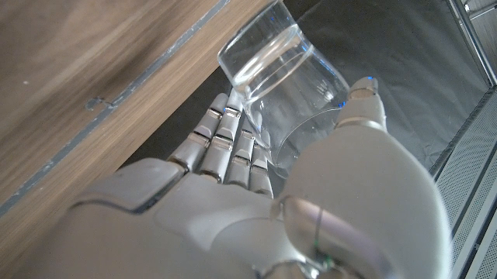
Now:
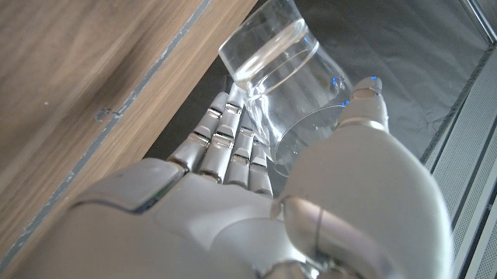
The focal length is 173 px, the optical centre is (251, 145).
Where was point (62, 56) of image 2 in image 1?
[51, 32]
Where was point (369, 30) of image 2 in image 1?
[377, 57]
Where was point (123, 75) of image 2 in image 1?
[123, 64]
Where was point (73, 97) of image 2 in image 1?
[60, 80]
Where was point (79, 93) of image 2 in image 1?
[69, 76]
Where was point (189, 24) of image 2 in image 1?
[201, 22]
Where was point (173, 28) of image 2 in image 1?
[185, 23]
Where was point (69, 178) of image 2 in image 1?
[47, 167]
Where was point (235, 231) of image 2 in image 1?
moved
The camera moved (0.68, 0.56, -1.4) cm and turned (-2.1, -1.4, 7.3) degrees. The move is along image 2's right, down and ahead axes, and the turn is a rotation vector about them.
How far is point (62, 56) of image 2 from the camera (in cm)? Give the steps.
Same point in image 1: (51, 32)
Lens distortion: small, but non-square pixels can throw off triangulation
Depth by eye ≈ 10.0 cm
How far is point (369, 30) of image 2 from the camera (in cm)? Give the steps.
Same point in image 1: (377, 57)
Lens distortion: small, but non-square pixels can throw off triangulation
Depth by eye ≈ 58.5 cm
